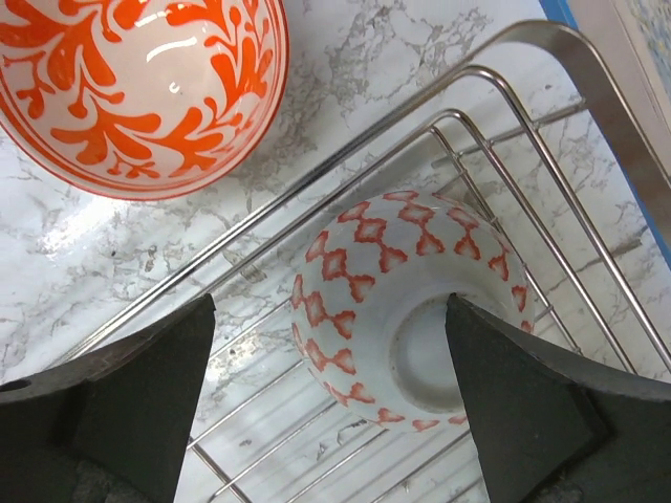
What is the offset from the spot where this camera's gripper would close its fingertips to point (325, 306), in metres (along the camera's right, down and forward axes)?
(-0.001, 0.000, 0.008)

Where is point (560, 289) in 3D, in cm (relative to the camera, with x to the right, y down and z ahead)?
(13.6, 2.2, 24.4)

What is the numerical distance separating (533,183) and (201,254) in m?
0.19

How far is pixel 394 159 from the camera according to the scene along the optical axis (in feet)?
0.73

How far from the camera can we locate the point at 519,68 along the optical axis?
8.76 inches

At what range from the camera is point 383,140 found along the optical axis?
222 mm

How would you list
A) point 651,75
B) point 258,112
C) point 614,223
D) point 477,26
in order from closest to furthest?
1. point 258,112
2. point 651,75
3. point 477,26
4. point 614,223

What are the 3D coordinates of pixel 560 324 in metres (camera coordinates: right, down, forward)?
(0.137, 0.043, 0.246)

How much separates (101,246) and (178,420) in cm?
13.8

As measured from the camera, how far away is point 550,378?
7.9 centimetres

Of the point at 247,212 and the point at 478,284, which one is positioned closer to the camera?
the point at 478,284

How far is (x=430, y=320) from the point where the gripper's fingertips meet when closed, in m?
0.04

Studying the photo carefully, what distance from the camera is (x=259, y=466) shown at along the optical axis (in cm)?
24.3

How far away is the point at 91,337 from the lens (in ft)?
0.73

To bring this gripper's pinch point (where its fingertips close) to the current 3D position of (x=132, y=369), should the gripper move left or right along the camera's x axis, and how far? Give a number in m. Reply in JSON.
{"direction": "left", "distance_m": 0.043}

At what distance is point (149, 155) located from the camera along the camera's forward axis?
0.619ft

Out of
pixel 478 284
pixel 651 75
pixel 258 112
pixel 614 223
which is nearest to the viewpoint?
pixel 478 284

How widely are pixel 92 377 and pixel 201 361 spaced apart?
0.191 ft

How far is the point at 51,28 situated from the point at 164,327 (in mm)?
146

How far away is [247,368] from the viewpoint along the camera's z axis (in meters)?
0.23

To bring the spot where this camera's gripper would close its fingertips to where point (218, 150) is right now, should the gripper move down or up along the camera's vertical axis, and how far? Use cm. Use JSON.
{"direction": "up", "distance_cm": 6.7}

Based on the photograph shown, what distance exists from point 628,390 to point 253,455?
0.22 metres

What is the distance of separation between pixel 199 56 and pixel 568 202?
0.705ft

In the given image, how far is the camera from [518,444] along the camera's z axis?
93 millimetres

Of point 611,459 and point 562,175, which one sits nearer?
point 611,459

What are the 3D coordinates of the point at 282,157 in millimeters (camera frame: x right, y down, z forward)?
(-27, -50, 218)
